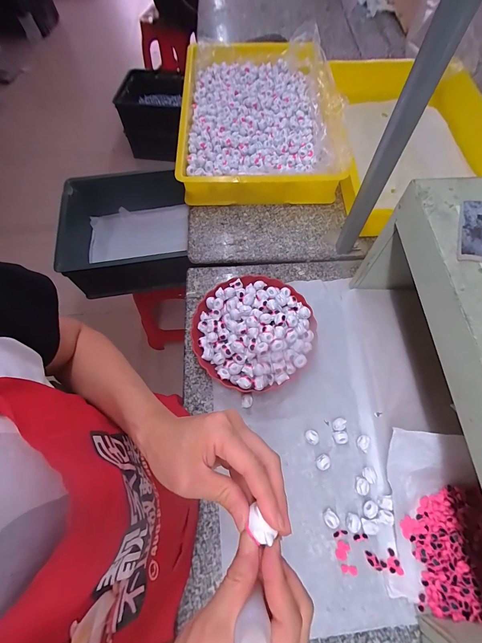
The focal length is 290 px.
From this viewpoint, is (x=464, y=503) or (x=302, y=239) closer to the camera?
(x=464, y=503)

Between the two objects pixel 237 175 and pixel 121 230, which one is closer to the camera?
pixel 237 175

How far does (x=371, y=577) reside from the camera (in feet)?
1.492

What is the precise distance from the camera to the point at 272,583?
18.8 cm

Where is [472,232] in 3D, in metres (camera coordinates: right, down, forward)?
(0.288, -0.110, 0.364)

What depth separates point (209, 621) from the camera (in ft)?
0.578

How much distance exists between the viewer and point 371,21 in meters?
1.161

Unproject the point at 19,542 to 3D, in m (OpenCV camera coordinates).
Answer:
(-0.122, 0.121, 0.161)

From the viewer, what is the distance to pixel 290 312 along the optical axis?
585mm

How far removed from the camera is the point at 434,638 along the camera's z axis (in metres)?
0.399

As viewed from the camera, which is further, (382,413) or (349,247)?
(349,247)

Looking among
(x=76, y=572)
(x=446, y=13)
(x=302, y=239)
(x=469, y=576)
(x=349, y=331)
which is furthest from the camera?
(x=302, y=239)

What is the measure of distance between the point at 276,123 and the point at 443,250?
2.200 ft

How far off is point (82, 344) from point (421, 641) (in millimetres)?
635

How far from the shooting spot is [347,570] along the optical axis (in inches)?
18.10

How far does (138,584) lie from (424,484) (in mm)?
462

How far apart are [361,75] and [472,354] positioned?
3.210 ft

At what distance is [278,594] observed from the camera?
18.4cm

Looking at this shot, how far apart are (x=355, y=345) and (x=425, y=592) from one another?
0.398 meters

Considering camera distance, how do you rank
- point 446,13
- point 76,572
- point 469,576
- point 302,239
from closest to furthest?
point 76,572, point 446,13, point 469,576, point 302,239

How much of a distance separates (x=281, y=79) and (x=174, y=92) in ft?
5.346

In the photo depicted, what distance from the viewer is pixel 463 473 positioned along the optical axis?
47.7 cm

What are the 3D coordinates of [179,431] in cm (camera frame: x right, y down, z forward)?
(-4.9, 8.6, 23.0)
